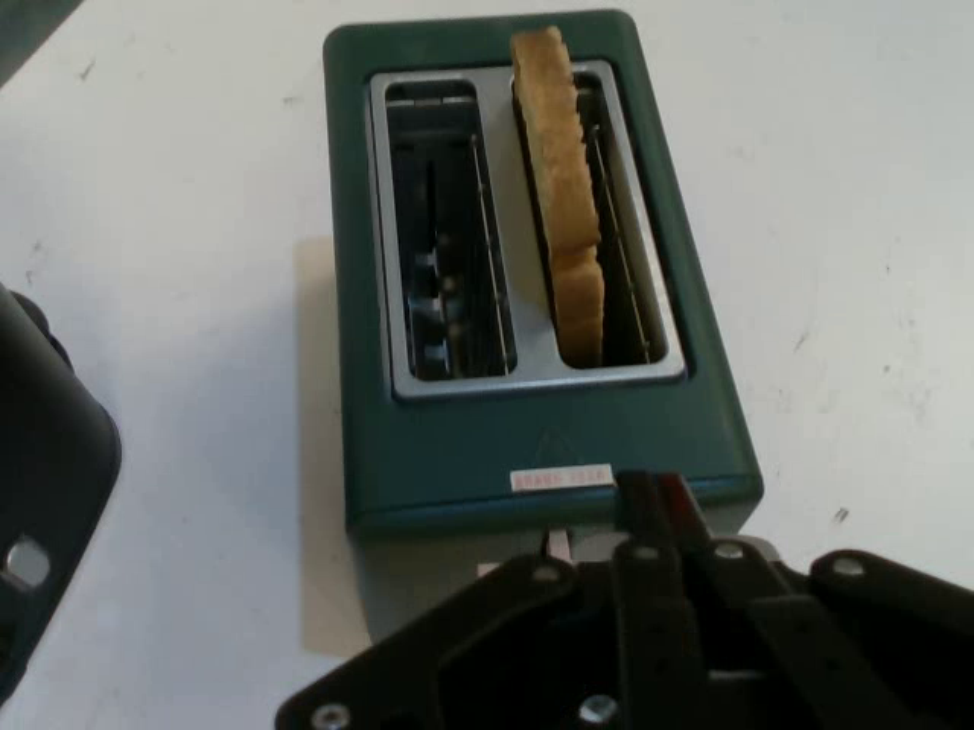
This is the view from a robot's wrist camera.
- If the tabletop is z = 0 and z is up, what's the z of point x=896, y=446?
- Its height is 0 mm.
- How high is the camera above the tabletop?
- It's 408 mm up.
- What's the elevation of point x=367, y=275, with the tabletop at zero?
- Its height is 157 mm.
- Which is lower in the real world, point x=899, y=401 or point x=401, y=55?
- It's point x=899, y=401.
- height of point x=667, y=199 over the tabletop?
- It's 158 mm up.
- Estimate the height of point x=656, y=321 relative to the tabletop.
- It's 155 mm up.
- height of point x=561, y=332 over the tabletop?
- It's 152 mm up.
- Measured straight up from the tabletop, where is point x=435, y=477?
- It's 158 mm up.
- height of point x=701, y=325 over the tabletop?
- It's 158 mm up.
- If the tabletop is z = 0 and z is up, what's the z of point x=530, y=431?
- Its height is 159 mm.
